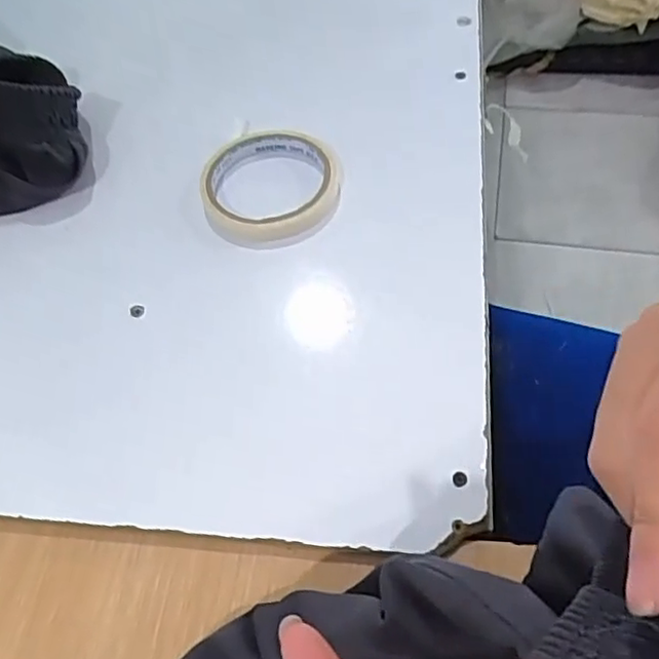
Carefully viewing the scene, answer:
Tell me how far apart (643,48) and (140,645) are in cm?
164.1

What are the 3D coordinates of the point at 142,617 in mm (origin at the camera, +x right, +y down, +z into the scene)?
(-93, 143, 326)

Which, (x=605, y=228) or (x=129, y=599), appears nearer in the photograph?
(x=129, y=599)

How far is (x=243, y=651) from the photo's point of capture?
0.954ft

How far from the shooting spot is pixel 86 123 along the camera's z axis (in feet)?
1.662

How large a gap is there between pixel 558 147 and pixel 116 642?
1.466 m

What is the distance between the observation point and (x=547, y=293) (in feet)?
4.247

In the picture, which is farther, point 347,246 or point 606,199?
point 606,199

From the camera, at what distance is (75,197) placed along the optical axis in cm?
46.5

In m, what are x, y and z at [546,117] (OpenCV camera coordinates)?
(0.514, -0.502, 1.554)

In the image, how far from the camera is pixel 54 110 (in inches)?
17.58

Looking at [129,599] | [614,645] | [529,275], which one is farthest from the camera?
[529,275]

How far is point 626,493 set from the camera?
0.604 feet

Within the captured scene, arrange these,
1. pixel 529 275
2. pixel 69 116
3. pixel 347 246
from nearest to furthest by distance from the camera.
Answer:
pixel 69 116, pixel 347 246, pixel 529 275

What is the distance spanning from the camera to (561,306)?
1.289 m

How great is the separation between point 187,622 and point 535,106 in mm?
1512

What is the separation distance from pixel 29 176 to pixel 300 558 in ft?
1.028

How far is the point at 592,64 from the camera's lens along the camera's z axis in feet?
5.048

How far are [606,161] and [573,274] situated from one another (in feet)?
1.175

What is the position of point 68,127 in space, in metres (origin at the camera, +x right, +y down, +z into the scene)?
(-0.181, -0.140, 0.455)

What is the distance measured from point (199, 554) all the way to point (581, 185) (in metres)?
1.354

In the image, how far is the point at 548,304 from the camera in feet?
4.241

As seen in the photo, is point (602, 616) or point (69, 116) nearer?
point (602, 616)
